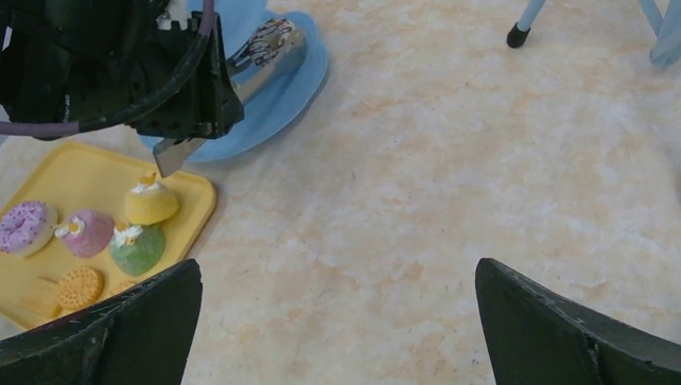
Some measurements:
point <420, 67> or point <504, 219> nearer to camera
point <504, 219>
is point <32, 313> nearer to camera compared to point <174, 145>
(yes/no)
No
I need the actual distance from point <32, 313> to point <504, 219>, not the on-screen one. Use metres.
0.502
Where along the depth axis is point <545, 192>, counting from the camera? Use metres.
0.398
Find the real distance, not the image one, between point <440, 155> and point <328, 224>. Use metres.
0.130
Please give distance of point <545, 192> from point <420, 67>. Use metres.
0.211
